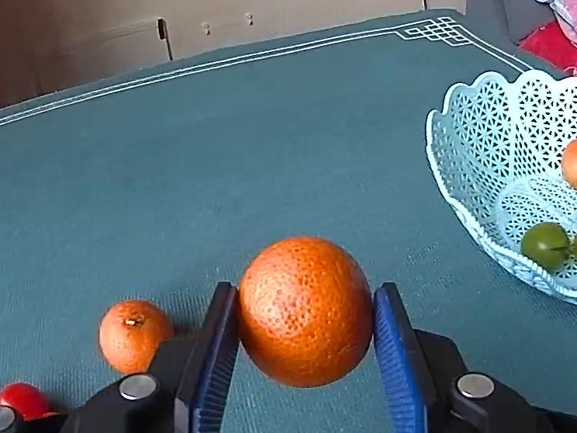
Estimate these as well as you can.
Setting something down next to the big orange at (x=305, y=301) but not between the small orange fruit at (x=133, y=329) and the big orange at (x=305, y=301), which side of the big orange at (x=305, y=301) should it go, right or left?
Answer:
right
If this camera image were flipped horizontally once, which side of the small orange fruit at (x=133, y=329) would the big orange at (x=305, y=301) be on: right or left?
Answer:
left
